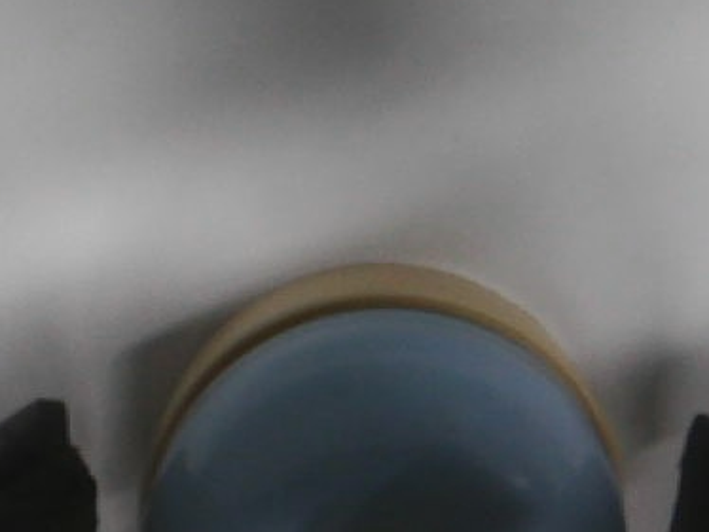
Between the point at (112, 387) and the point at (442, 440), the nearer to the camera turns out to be the point at (442, 440).
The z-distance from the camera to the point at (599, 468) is 10 cm.
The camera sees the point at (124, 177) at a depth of 11 cm.
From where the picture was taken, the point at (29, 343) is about 12 cm away.
